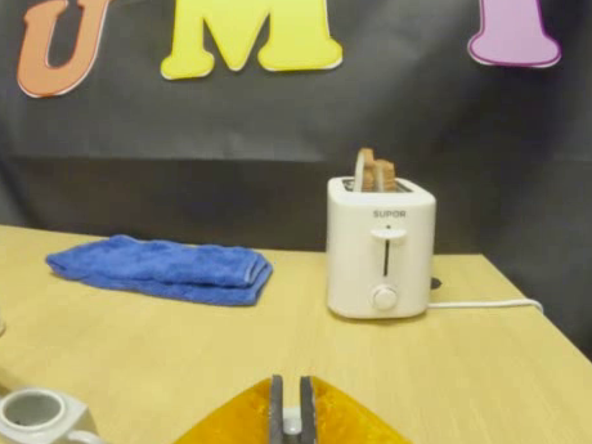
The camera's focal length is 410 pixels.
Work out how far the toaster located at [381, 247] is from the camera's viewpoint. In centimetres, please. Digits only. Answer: 45.3
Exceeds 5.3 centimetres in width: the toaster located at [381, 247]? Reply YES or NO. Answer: YES.
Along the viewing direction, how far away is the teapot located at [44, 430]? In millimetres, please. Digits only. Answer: 170
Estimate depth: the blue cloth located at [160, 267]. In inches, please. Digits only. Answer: 23.3
